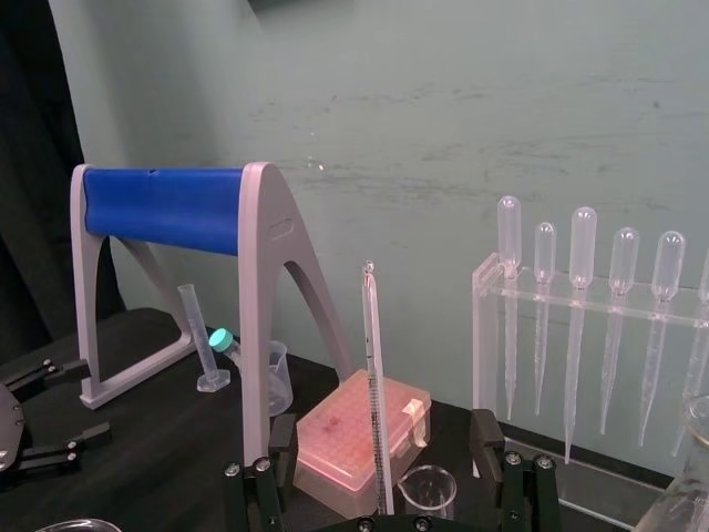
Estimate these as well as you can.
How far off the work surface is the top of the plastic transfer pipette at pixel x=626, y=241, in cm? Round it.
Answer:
22
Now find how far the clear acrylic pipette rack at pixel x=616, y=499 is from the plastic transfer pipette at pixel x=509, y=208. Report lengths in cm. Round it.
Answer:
24
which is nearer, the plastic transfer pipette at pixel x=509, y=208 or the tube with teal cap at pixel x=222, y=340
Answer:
plastic transfer pipette
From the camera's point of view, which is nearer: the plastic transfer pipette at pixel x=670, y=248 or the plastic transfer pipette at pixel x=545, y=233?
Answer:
plastic transfer pipette at pixel x=670, y=248
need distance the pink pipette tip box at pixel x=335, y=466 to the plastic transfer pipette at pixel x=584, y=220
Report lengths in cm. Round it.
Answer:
25
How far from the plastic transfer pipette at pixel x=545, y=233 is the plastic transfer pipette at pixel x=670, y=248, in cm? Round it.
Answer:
7
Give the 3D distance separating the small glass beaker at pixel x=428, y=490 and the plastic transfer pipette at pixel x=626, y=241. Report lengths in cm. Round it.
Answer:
22
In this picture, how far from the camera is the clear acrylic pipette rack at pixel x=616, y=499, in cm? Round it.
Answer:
33
